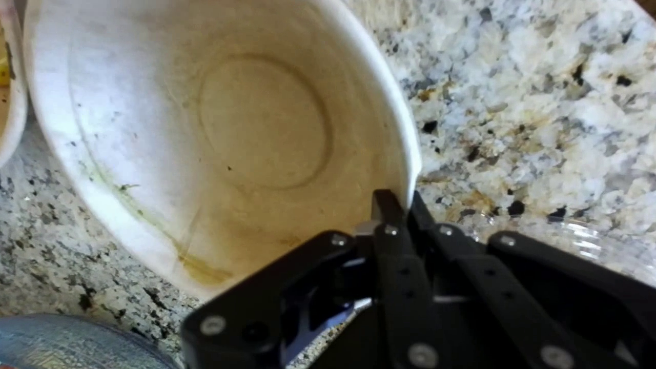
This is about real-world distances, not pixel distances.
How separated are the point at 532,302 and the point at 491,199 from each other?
148 millimetres

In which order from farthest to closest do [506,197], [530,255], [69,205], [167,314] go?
[167,314]
[69,205]
[506,197]
[530,255]

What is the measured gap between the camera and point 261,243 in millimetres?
231

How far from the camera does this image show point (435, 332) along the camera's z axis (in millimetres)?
74

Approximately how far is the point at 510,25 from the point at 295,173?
140 mm

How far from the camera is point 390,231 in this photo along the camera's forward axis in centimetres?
12.6

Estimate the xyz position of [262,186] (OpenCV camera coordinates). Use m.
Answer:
(-0.043, 0.001, 0.240)

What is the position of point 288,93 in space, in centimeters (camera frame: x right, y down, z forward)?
(-2.3, -5.2, 21.4)

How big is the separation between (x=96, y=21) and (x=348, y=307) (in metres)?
0.170

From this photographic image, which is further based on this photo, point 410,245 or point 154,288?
point 154,288

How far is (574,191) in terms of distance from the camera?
0.690 feet

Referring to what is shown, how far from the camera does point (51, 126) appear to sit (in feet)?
0.618

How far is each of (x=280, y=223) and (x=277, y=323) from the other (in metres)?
0.148

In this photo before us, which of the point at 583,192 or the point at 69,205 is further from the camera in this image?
the point at 69,205

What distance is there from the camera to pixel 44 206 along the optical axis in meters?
0.320

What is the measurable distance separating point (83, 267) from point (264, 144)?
0.239m

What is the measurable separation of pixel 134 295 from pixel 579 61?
0.378 m

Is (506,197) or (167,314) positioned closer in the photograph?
(506,197)

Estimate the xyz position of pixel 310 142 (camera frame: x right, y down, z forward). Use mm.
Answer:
(-12, -25, 223)

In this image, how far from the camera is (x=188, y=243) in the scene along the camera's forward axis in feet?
0.736

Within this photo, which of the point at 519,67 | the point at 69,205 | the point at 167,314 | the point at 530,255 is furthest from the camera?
the point at 167,314

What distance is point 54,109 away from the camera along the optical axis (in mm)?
187

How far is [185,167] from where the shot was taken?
0.230m
